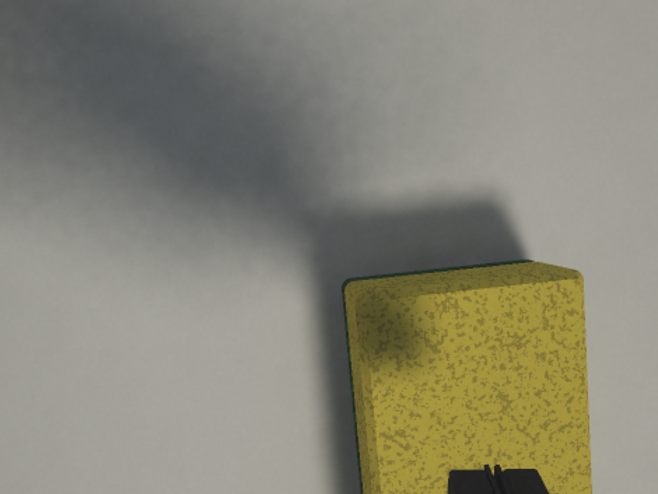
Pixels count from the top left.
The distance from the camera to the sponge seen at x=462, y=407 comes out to 14.3 centimeters.
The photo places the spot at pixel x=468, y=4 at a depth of 16.6 centimeters.
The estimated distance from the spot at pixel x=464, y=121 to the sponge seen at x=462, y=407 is 7.8 centimeters.
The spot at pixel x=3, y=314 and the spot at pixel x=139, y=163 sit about 5.6 centimeters from each other.
